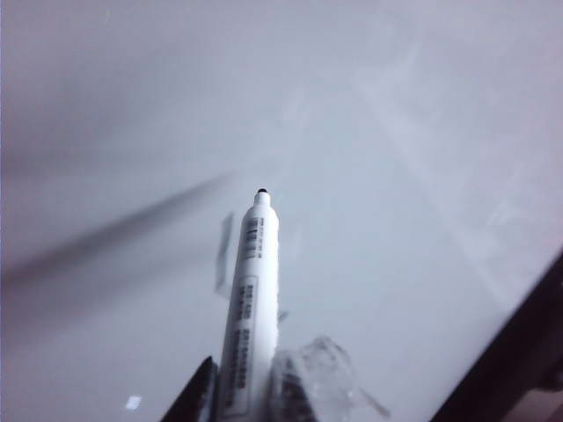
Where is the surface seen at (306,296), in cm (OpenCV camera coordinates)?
(1.3, 5.8, 26.5)

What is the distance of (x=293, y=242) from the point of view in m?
0.241

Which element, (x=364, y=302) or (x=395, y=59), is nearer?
(x=395, y=59)

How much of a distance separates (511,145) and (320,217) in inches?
4.24

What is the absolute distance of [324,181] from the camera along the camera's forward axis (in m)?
0.223

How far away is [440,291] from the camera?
26.3 centimetres

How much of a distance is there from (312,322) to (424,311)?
0.250ft

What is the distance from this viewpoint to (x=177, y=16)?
17.8cm

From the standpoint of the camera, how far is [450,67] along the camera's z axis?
0.626 ft

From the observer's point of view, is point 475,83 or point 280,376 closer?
point 280,376

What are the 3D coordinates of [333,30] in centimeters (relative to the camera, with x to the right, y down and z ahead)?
(2.2, -8.3, 18.5)

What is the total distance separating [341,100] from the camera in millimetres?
201

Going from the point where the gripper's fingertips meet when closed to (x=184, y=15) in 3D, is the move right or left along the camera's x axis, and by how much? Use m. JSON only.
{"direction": "left", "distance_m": 0.037}

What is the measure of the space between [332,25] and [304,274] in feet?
0.475

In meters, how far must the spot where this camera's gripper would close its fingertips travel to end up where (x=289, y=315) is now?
0.178

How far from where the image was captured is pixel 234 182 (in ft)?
0.716

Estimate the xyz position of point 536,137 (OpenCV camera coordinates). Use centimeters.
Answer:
(12.9, -3.7, 20.8)

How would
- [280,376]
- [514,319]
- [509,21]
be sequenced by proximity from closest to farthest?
[280,376] → [509,21] → [514,319]

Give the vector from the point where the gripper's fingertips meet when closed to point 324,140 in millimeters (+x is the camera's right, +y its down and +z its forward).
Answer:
(29, -74, 115)

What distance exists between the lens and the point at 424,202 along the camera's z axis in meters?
0.229

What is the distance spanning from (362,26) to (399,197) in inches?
3.66

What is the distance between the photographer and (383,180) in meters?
0.222

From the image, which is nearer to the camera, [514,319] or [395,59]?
[395,59]

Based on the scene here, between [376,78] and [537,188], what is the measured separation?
0.368 feet

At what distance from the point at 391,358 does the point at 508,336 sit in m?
0.081

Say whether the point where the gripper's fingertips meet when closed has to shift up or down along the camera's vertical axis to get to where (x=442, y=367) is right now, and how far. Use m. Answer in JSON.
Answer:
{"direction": "down", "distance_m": 0.081}

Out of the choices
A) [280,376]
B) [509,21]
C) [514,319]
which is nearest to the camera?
[280,376]
